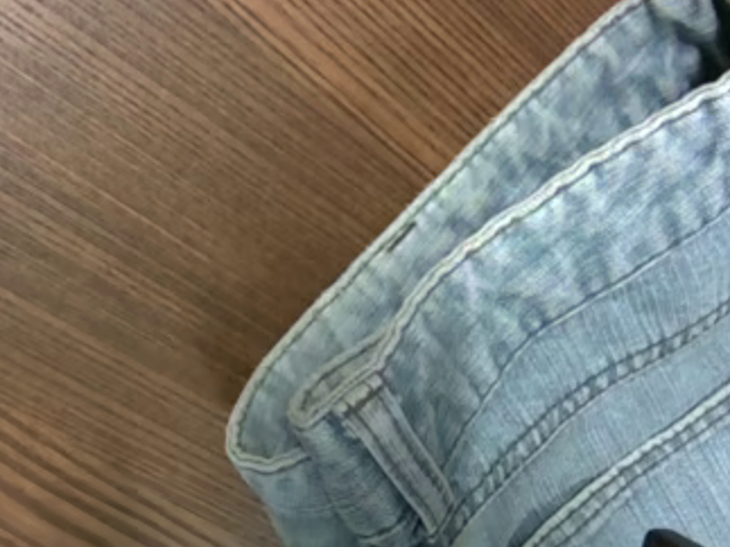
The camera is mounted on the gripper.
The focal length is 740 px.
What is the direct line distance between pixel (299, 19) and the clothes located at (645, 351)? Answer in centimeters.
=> It comes to 13.7 centimetres.
